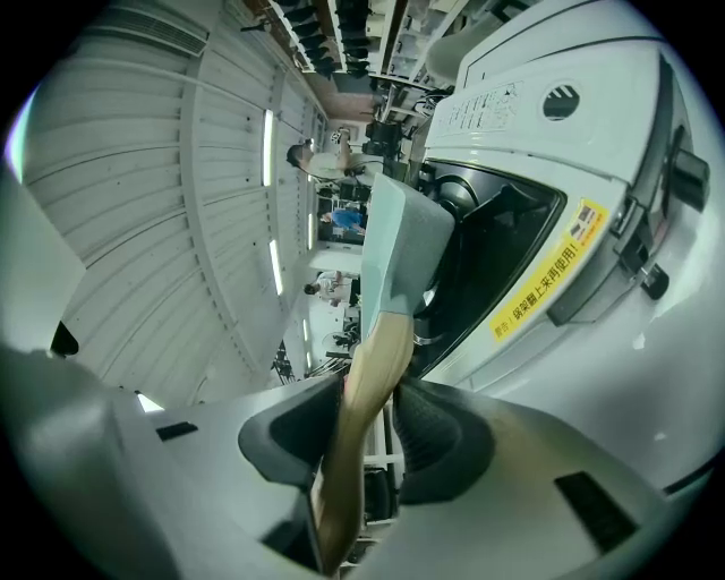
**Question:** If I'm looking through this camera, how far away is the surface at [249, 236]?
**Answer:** 281.3 centimeters

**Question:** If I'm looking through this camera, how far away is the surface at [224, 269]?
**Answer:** 226.0 centimeters

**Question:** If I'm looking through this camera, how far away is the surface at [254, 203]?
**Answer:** 270.3 centimeters

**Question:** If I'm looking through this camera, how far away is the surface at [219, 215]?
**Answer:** 190.8 centimeters

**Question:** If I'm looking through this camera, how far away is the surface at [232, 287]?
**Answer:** 251.8 centimeters

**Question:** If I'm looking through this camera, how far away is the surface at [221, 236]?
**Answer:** 205.8 centimeters

